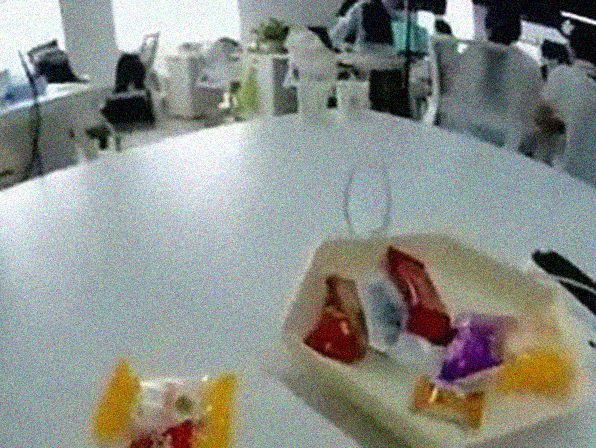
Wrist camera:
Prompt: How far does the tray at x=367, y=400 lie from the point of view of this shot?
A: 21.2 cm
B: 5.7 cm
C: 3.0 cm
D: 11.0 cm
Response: A

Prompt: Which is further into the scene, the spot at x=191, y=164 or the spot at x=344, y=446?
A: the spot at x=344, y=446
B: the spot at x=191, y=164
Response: B

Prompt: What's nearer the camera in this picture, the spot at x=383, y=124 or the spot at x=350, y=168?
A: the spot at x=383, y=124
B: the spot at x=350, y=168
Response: B

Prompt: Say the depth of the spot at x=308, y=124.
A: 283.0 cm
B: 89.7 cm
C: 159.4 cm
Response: B

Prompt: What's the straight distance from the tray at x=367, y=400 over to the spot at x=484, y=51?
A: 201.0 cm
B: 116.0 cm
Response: A

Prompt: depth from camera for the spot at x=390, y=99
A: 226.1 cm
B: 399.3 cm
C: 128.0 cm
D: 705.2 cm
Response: B

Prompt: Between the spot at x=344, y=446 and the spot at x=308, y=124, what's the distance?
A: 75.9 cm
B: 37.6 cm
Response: A

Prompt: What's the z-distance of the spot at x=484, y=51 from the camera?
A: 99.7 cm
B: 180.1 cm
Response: B

